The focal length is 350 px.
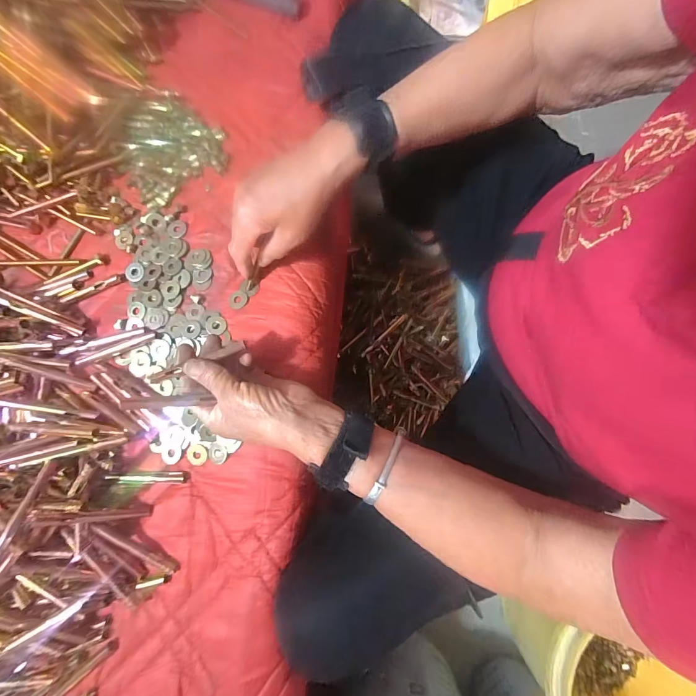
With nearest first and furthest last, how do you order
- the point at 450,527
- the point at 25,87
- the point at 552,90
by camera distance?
the point at 450,527
the point at 552,90
the point at 25,87

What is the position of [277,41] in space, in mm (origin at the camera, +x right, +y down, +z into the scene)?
(-88, -383, 437)

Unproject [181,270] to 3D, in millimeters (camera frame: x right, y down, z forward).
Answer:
(-188, -88, 395)

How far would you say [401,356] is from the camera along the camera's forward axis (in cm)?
62.0

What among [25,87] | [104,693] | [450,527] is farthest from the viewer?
[25,87]

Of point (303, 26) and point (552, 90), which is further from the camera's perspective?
point (303, 26)

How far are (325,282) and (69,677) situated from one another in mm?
442

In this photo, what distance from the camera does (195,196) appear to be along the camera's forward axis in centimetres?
41.6

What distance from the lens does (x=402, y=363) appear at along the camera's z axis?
61.9 cm

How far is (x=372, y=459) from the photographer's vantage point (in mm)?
273

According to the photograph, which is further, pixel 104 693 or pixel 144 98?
pixel 144 98

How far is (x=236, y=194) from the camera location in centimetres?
30.9

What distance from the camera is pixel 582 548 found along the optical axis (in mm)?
228

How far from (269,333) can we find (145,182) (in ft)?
0.799

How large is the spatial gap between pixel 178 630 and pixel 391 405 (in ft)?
1.385

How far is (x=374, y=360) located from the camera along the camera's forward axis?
61.5cm

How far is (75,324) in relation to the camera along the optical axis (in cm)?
38.5

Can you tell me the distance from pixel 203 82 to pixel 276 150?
0.133 m

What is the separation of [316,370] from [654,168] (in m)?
0.308

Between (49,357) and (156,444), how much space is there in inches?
5.88

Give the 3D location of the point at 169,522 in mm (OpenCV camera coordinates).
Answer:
(-176, 173, 346)

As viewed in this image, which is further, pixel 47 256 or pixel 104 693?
pixel 47 256

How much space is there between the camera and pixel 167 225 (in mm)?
408
